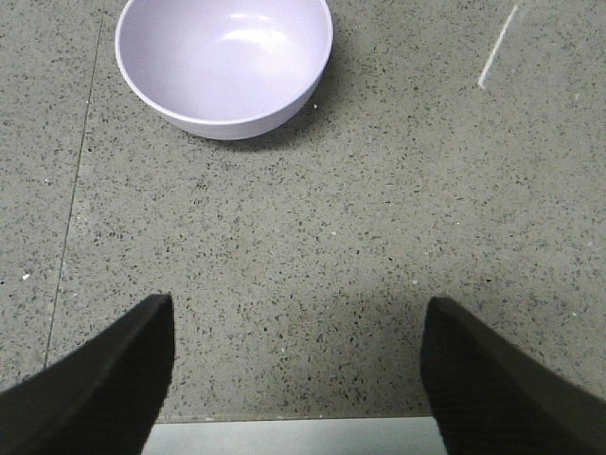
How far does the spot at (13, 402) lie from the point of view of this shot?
About 2.8 inches from the camera.
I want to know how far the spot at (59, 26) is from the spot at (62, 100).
Estimated: 2.8 inches.
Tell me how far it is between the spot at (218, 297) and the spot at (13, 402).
Best guess: 8.6 inches.
